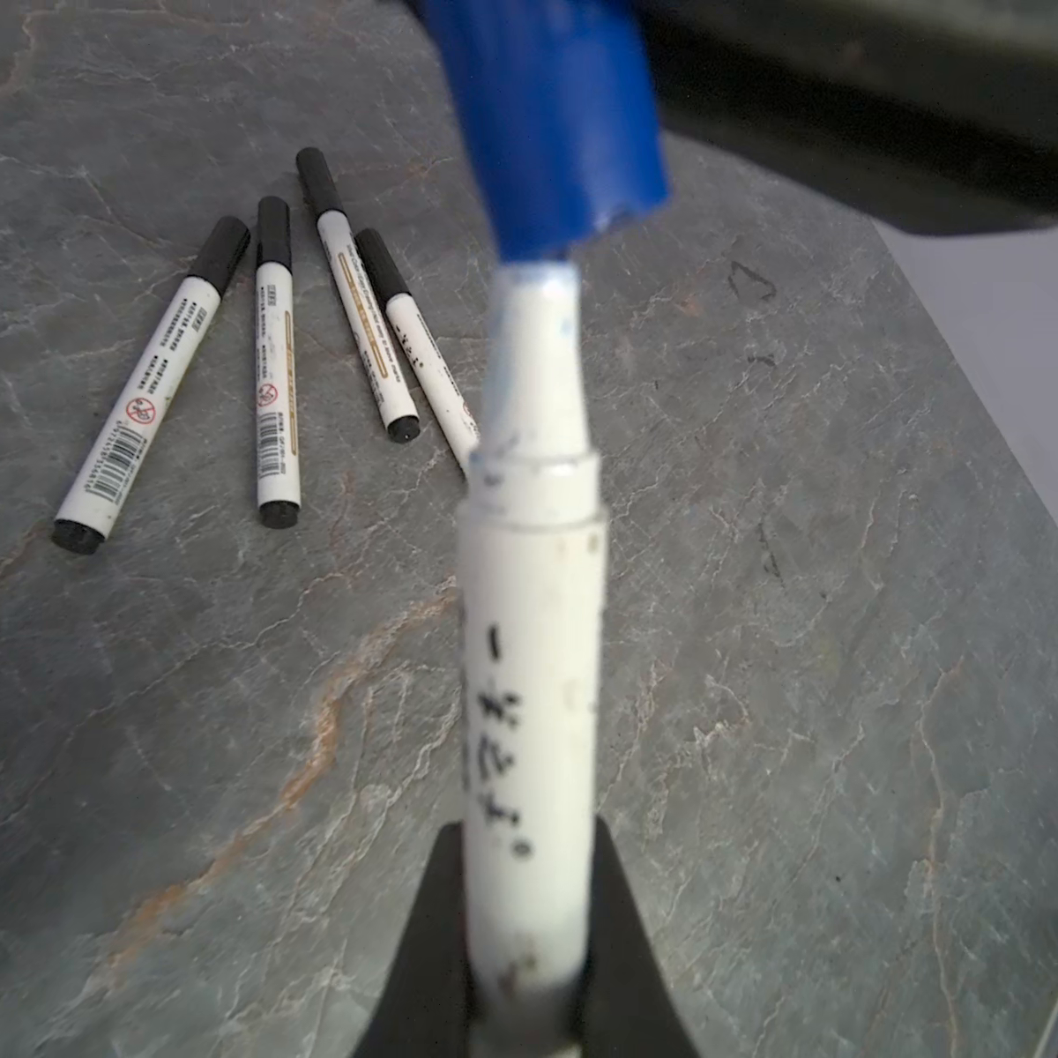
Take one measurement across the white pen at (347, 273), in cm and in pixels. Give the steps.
Physical size ≈ 13.9 cm
Edges: (303, 149), (408, 440)
Size in the image = √((408 - 303)² + (440 - 149)²) = 309 px
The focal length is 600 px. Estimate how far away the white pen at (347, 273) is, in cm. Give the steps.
Depth = focal length × physical size / size in the image = 600 × 13.9 / 309 = 27.0 cm
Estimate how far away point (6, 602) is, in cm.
17.5
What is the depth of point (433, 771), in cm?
21.0
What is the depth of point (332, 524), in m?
0.227
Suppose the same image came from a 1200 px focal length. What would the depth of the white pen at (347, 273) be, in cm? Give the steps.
Depth = focal length × physical size / size in the image = 1200 × 13.9 / 309 = 54.0 cm
